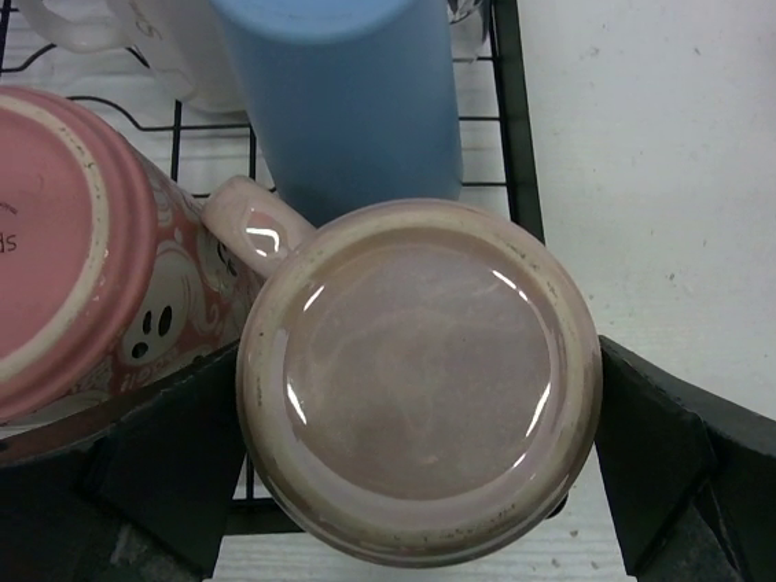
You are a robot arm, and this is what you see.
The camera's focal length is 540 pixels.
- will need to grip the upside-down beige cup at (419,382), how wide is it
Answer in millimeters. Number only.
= 78
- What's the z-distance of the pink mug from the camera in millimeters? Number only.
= 118
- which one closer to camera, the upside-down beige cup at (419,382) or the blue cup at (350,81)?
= upside-down beige cup
